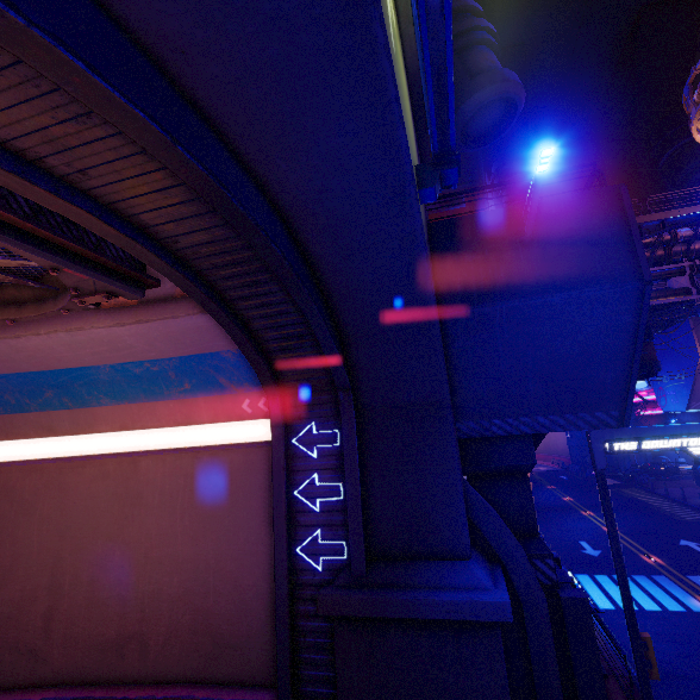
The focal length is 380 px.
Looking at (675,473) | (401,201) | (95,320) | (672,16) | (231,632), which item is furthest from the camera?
(672,16)

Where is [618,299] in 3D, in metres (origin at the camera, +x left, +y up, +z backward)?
(-6.69, 1.26, -9.31)

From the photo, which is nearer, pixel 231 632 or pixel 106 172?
pixel 106 172

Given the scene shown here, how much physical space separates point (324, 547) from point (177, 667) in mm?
5724

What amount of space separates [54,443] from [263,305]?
998cm

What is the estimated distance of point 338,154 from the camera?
5.88 metres

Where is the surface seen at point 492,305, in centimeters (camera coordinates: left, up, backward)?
(-375, 118, -993)

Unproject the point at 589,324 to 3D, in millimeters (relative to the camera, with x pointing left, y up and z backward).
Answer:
(-6268, 672, -9794)

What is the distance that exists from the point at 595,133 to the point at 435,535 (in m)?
95.2

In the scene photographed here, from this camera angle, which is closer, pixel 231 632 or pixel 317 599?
pixel 317 599

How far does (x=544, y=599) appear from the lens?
1004 centimetres

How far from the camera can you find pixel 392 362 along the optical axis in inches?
399

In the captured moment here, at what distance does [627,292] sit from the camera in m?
9.18

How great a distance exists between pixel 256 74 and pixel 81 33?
1.77m

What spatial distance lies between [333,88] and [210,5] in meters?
1.59

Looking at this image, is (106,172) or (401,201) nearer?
(106,172)

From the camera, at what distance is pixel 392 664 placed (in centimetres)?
894

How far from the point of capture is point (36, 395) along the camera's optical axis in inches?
484

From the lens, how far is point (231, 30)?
13.1 feet

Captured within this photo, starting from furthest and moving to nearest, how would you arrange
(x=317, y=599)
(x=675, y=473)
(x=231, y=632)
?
(x=675, y=473), (x=231, y=632), (x=317, y=599)

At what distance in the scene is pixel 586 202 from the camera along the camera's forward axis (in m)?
9.71

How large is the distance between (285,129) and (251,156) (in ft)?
2.53

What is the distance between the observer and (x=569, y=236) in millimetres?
9677
